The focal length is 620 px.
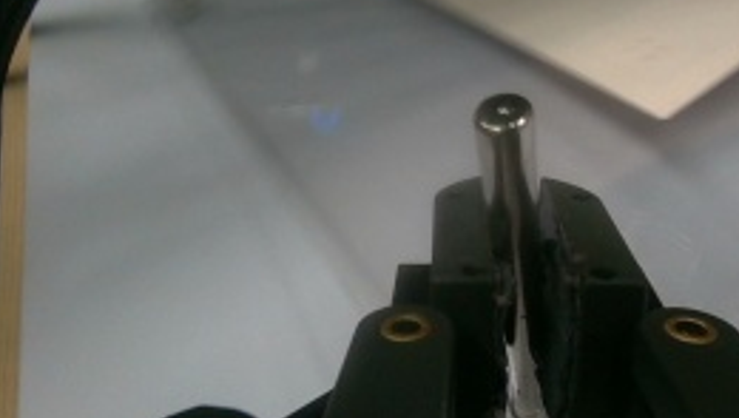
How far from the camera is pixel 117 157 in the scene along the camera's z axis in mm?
225

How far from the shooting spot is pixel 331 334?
16.3cm

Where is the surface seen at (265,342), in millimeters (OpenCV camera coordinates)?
(-26, 35, 166)

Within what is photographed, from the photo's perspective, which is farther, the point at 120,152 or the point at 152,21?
the point at 152,21

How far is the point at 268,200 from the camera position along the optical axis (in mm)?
198

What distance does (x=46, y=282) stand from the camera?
0.20m

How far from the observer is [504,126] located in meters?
0.08

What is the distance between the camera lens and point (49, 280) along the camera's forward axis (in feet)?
0.64

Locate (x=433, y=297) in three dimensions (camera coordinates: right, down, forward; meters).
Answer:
(0.008, 0.011, 0.077)

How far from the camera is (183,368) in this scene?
0.548 ft

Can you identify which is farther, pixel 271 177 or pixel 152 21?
pixel 152 21

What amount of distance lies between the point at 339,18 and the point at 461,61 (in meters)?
0.06

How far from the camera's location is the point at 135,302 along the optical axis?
0.18 m

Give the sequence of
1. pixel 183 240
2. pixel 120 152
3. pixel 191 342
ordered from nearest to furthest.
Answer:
pixel 191 342
pixel 183 240
pixel 120 152

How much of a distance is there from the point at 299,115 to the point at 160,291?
7.6cm

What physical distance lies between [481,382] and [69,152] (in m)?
0.20

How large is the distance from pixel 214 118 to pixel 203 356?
0.309 ft

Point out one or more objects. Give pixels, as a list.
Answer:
- paper sheet [703,4]
